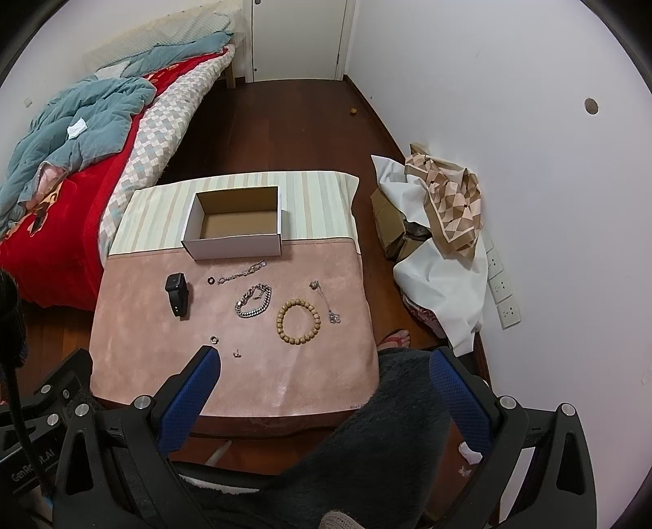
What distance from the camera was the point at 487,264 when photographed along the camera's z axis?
752 mm

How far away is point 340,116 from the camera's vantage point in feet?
5.09

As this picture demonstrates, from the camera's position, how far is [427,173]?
0.92m

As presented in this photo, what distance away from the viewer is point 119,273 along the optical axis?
0.42m

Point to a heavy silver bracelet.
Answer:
[253, 302]

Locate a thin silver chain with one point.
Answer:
(242, 271)

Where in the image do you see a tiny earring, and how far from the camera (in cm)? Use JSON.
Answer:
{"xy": [236, 354], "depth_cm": 38.4}

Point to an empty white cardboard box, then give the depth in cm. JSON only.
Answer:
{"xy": [232, 248], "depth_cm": 43.4}

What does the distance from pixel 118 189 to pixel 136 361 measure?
46.5cm

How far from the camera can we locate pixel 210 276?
0.44 metres

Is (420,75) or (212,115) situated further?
(212,115)

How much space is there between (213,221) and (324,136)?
3.971ft

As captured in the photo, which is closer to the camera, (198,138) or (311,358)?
(311,358)

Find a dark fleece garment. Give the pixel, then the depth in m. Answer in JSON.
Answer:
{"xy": [387, 427], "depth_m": 0.286}

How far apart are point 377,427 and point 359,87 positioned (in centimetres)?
227.8

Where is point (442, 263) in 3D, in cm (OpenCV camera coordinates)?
(41.4, -4.7, 80.8)

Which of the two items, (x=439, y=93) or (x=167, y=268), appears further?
(x=439, y=93)

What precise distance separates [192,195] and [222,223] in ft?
0.45

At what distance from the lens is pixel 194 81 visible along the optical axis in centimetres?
86.3

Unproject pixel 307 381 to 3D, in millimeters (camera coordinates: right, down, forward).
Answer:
(-26, 169, 380)

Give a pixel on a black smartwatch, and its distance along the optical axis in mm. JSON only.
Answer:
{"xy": [177, 293], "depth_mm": 376}

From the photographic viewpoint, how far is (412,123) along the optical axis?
1.09 m

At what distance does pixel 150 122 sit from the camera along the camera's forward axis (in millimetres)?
630
